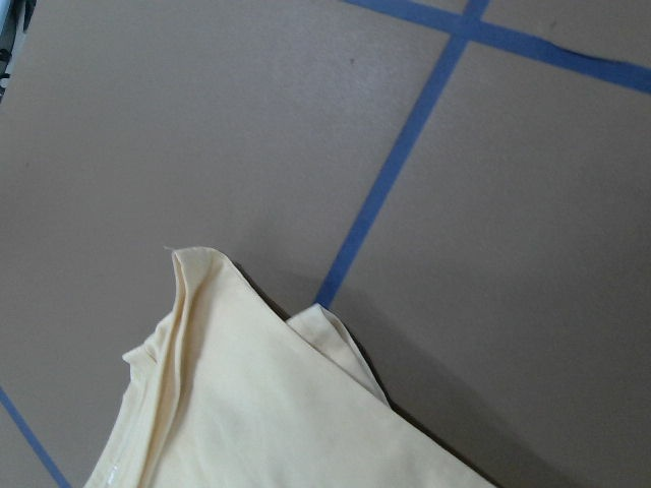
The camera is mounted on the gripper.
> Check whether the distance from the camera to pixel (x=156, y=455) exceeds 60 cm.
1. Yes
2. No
2
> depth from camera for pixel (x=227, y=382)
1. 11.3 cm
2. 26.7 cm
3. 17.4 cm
2
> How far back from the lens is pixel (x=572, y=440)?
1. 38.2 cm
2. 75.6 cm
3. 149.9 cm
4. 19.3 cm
4
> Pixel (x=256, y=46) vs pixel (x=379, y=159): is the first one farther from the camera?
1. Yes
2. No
1
